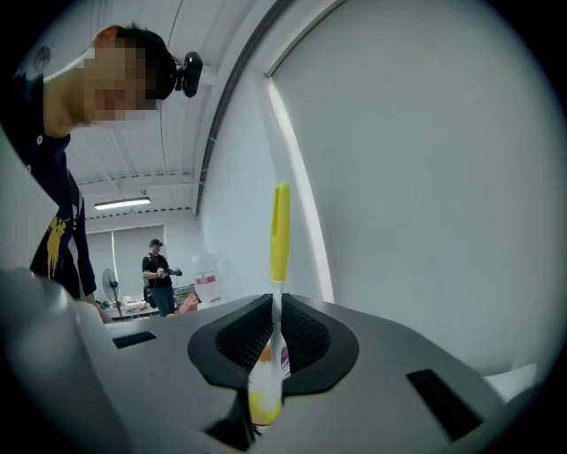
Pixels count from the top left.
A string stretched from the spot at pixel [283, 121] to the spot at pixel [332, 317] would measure eighty-three centimetres.
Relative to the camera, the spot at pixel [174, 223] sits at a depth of three hundred seven centimetres.
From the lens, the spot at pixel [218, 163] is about one hundred twenty-eight centimetres away.
